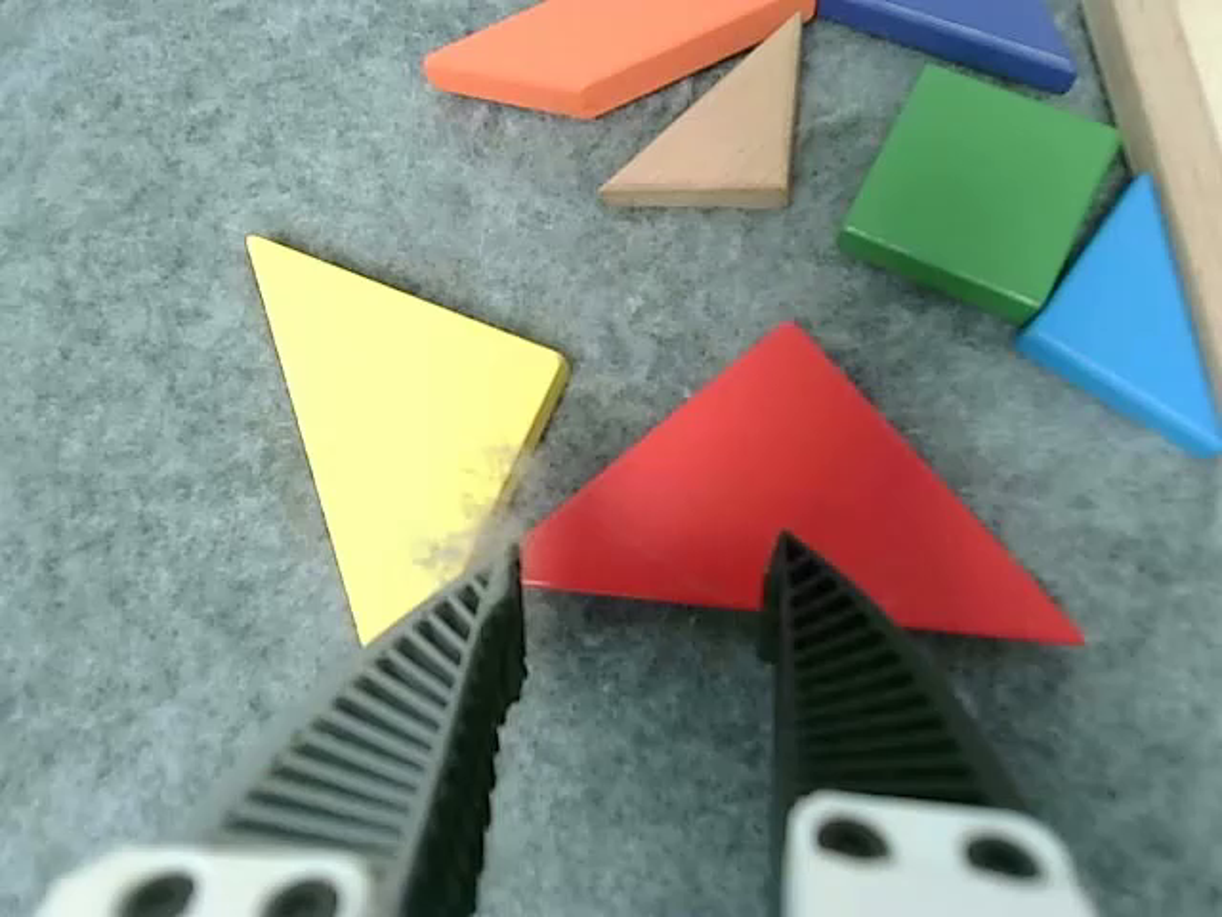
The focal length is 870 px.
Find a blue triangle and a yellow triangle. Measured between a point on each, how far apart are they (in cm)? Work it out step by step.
Blue triangle: pixel (1129, 316), depth ~ 13.0 cm
Yellow triangle: pixel (403, 430), depth ~ 13.9 cm
Difference across the image ~ 11.1 cm
Depth difference = 13.9 - 13.0 = 0.9 cm
Total distance = sqrt(difference across the image**2 + depth difference**2) = sqrt(11.1**2 + 0.9**2) = 11.1 cm
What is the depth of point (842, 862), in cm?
7.0
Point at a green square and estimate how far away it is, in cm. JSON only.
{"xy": [978, 190], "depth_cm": 13.2}
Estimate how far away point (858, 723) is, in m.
0.088
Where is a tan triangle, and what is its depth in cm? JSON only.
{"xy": [724, 144], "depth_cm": 14.5}
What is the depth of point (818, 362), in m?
0.134
